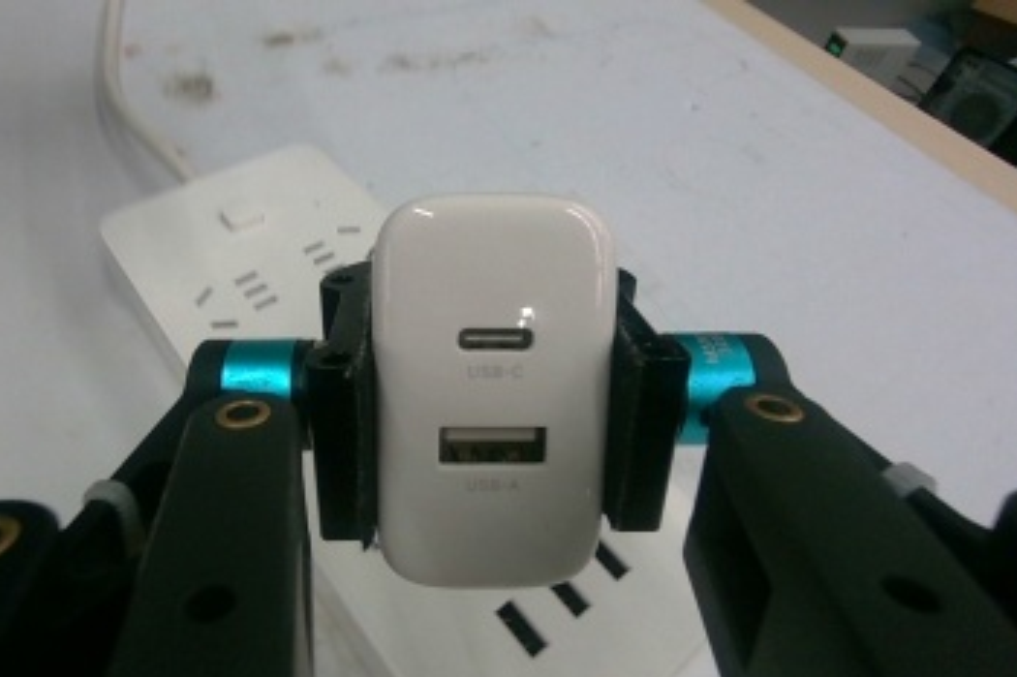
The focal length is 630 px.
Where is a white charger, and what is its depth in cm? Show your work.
Pixel: (495, 265)
Endpoints: (493, 196), (493, 585)
Apparent size = 585 - 196 = 389 px
True size ≈ 6.0 cm
Depth = focal length × true size / apparent size = 630 × 6.0 / 389 = 9.7 cm
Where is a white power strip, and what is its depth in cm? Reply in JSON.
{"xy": [228, 248], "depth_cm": 21.0}
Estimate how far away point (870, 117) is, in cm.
34.5
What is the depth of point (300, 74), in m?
0.336
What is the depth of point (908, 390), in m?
0.229
